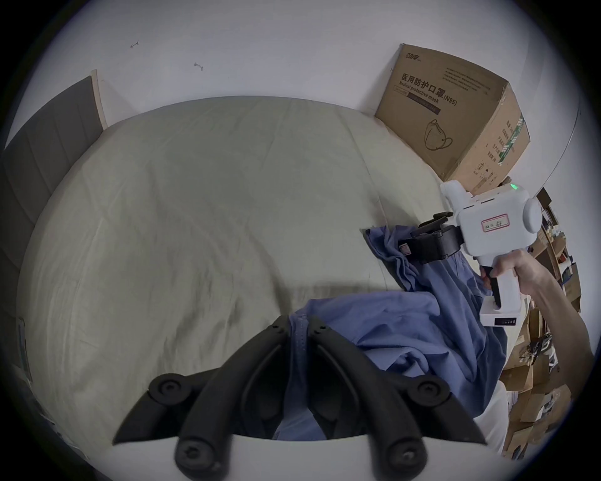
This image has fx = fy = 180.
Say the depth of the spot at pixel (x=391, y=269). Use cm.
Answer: Approx. 22.5 cm
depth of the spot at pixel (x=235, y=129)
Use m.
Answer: Approx. 0.370 m
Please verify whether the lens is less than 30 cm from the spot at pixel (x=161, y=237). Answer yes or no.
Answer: Yes
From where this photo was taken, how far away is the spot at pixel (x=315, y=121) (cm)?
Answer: Approx. 48.6 cm
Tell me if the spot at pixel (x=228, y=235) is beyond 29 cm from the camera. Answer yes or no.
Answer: No
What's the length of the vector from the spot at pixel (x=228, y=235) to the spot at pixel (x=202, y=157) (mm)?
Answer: Approx. 204 mm
